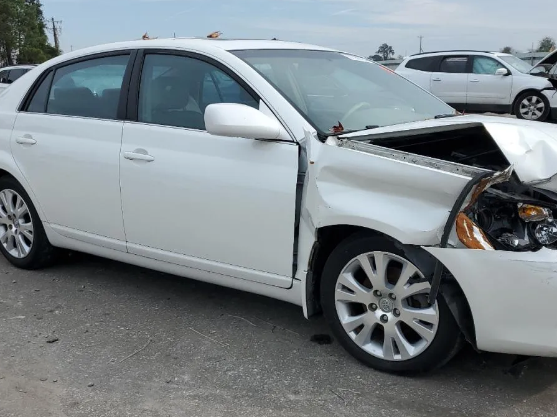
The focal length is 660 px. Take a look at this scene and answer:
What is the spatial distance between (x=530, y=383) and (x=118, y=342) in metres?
2.28

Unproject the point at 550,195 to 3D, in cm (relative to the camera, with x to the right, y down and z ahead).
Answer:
(124, -6, 297)

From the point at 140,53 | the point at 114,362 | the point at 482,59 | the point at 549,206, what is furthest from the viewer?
the point at 482,59

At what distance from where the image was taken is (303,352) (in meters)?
3.65

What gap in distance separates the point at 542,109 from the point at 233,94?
13.5 m

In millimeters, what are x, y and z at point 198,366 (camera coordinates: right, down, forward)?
(-423, 840, 3516)

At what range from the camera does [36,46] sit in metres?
56.3

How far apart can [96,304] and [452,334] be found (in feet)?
8.16

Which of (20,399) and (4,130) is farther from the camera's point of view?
(4,130)

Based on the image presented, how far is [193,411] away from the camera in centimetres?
305

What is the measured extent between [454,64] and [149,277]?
12.9 meters

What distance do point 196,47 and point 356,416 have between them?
93.7 inches

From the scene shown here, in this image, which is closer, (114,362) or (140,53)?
(114,362)

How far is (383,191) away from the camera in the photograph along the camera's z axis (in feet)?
10.4

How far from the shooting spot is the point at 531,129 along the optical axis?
328 centimetres

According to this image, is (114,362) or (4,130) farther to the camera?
(4,130)

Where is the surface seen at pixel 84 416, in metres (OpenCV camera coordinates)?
(-0.89, 0.95, 3.04)

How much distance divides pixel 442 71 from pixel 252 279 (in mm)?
13774

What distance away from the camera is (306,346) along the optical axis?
372cm

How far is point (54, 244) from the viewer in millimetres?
4918

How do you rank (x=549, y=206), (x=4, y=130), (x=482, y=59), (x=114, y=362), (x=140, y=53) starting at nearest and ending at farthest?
(x=549, y=206), (x=114, y=362), (x=140, y=53), (x=4, y=130), (x=482, y=59)

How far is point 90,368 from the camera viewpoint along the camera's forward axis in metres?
3.53

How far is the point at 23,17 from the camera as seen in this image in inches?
2156
